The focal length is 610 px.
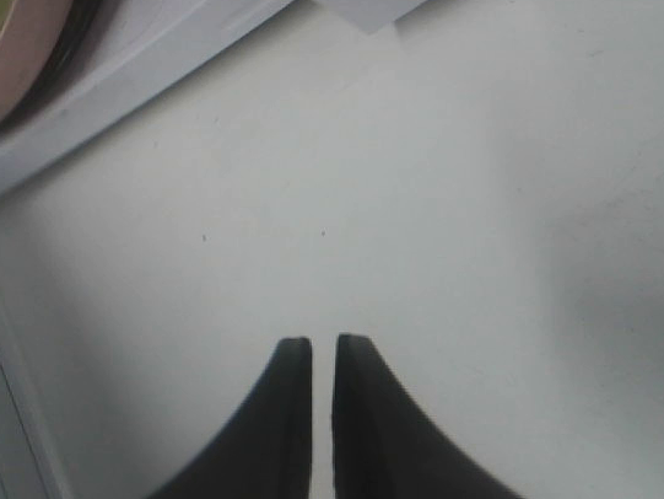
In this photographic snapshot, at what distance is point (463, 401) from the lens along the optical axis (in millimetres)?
215

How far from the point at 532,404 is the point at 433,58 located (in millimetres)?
130

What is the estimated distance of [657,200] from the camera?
0.189 metres

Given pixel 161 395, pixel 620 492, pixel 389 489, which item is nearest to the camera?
pixel 389 489

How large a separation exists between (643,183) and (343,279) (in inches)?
4.40

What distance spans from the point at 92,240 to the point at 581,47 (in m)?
0.261

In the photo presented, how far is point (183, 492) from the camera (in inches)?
2.73

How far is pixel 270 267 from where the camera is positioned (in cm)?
26.8

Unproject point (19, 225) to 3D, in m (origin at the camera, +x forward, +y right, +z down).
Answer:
(0.378, -0.194, -0.015)

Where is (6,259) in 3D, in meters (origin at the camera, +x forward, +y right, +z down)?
(0.380, -0.202, 0.006)

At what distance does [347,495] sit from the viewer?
10.0cm

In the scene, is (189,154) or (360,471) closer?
(360,471)

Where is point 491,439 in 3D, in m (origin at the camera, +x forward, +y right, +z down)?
(0.209, 0.053, 0.063)

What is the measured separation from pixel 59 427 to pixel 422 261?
0.225 m

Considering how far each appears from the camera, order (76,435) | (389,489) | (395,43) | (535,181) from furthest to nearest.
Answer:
(76,435)
(395,43)
(535,181)
(389,489)

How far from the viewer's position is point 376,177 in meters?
0.244

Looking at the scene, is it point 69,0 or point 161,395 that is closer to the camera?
point 69,0

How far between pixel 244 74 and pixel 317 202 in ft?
0.258

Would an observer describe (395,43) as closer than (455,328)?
No

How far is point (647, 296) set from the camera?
0.188 m

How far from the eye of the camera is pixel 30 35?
257mm

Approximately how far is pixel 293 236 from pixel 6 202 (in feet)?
0.755

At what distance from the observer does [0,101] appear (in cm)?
27.1
